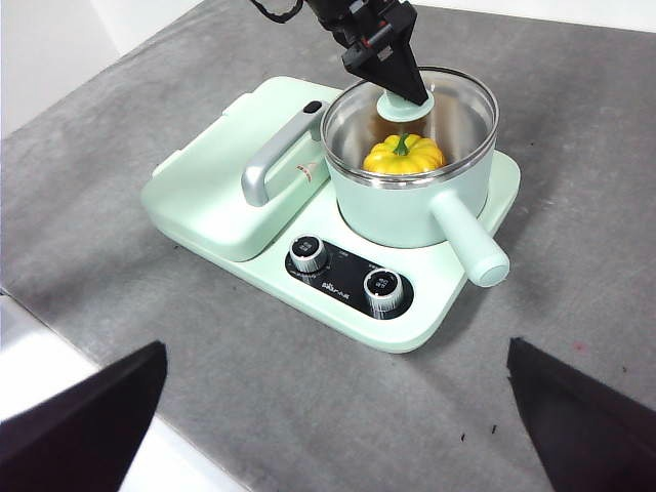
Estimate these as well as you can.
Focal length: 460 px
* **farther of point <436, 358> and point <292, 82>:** point <292, 82>
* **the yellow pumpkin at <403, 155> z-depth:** 44.0 centimetres
